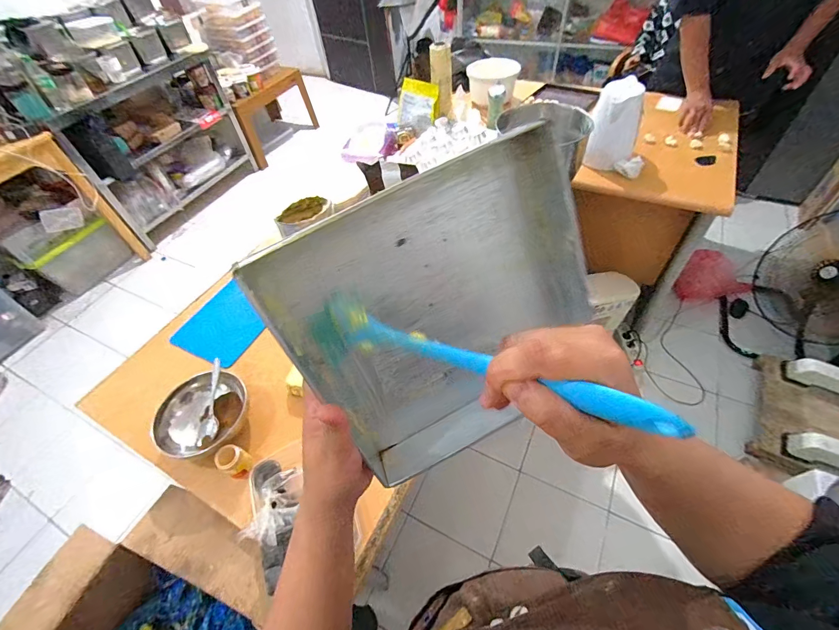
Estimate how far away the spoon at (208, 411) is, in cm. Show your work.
Opposite edges: (214, 360), (201, 445)
Physical span across the view: about 17.4 cm
Span in pixels = sqrt((214 - 201)^2 + (445 - 360)^2) = 86 px
Focal length: about 370 px
Distance from the camera = focal length * physical span / span in pixels = 370 * 17.4 / 86 = 74.9 cm
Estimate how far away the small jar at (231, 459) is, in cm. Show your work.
Opposite edges: (216, 452), (250, 469)
Physical span across the view: about 7.1 cm
Span in pixels = sqrt((250 - 216)^2 + (469 - 452)^2) = 38 px
Distance from the camera = focal length * physical span / span in pixels = 370 * 7.1 / 38 = 69.1 cm
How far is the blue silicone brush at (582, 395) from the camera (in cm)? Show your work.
Opposite edges: (317, 315), (686, 438)
Physical span across the view: about 25.1 cm
Span in pixels = sqrt((686 - 317)^2 + (438 - 315)^2) = 389 px
Distance from the camera = focal length * physical span / span in pixels = 370 * 25.1 / 389 = 23.9 cm
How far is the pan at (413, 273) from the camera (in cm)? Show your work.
Opposite edges: (268, 331), (569, 180)
Physical span across the view: about 28.3 cm
Span in pixels = sqrt((569 - 268)^2 + (331 - 180)^2) = 337 px
Distance from the camera = focal length * physical span / span in pixels = 370 * 28.3 / 337 = 31.1 cm
